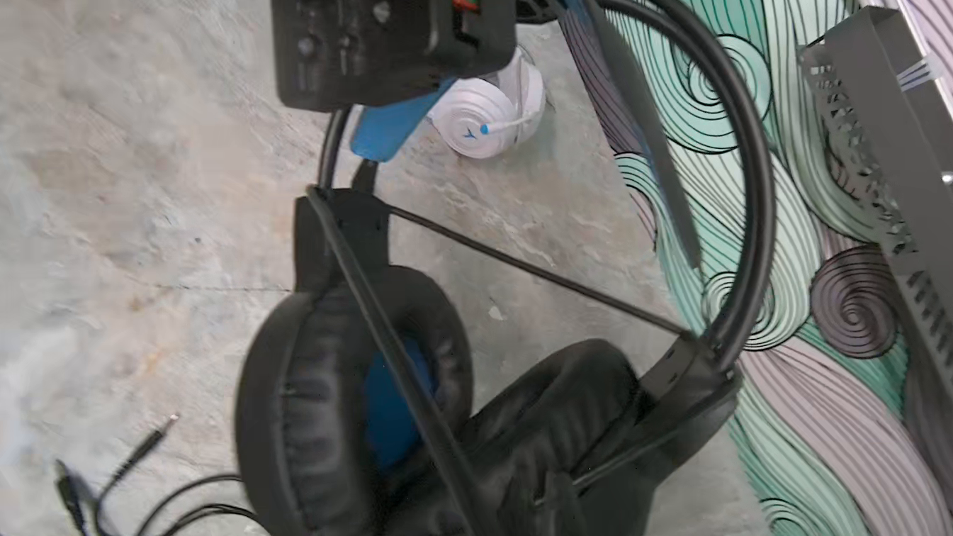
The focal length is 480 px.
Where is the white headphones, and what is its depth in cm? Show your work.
Position in the image: (483, 115)
Edge pixels: (442, 136), (542, 82)
Apparent size = sqrt((542 - 442)**2 + (136 - 82)**2) = 114 px
True size ~ 13.4 cm
Distance from the camera = focal length * true size / apparent size = 480 * 13.4 / 114 = 56.4 cm
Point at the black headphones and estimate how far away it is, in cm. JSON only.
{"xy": [351, 500], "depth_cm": 16.8}
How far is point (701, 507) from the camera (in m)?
0.651
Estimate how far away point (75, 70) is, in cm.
39.7
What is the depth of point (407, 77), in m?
0.116
